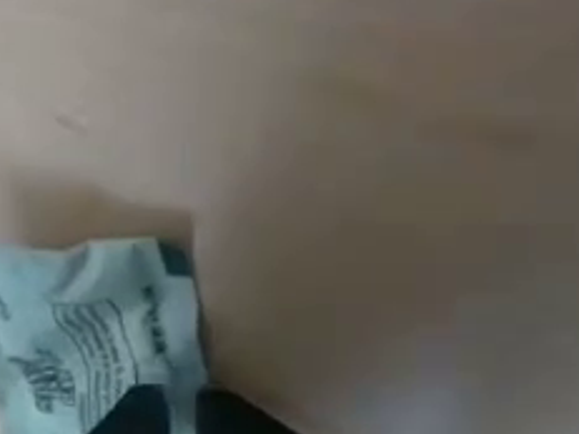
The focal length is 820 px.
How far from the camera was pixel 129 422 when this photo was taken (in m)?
0.087

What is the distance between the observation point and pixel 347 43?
7.5 cm

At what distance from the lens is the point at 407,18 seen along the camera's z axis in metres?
0.073

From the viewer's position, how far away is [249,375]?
102 mm

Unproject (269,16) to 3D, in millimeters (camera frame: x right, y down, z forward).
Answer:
(-2, -18, 75)

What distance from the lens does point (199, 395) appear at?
0.334ft

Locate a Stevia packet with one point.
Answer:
(73, 334)

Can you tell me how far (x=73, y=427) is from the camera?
11.6cm

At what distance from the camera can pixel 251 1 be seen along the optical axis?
0.075m

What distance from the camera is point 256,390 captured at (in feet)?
0.337

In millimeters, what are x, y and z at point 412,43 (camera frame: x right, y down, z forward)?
(10, -14, 74)
